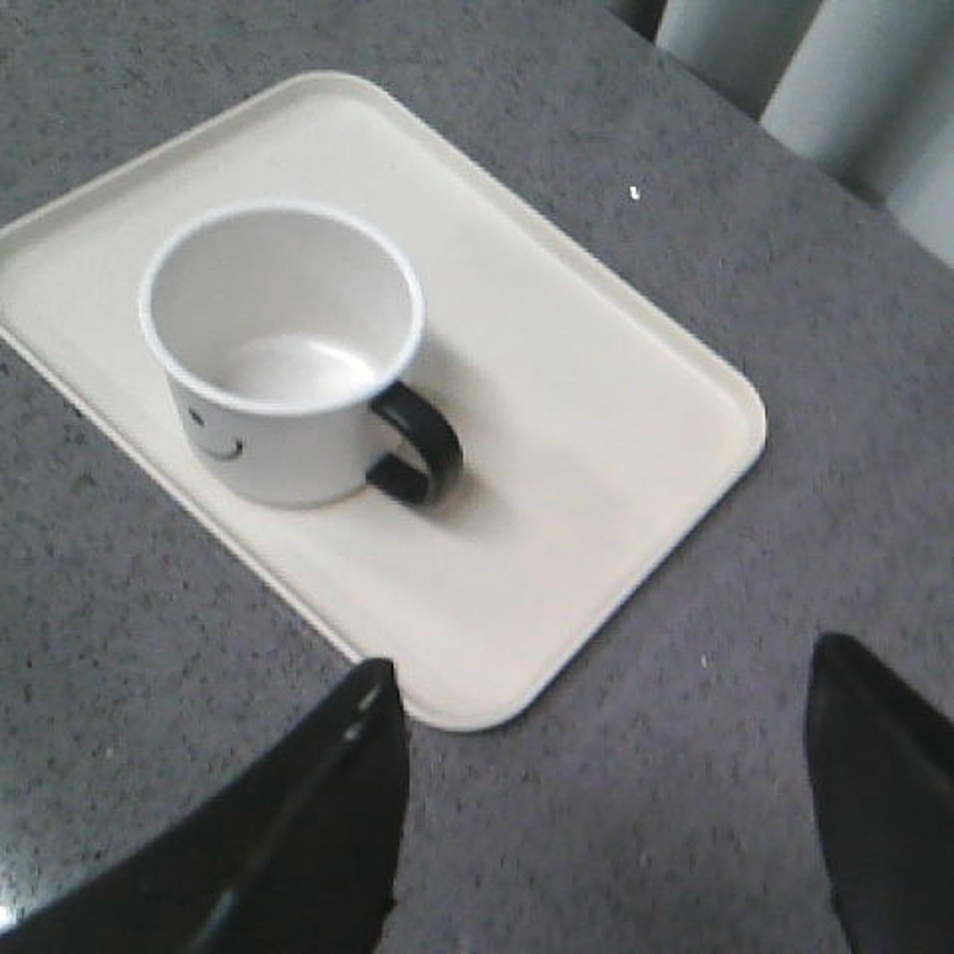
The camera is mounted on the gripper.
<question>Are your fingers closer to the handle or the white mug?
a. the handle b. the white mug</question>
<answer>a</answer>
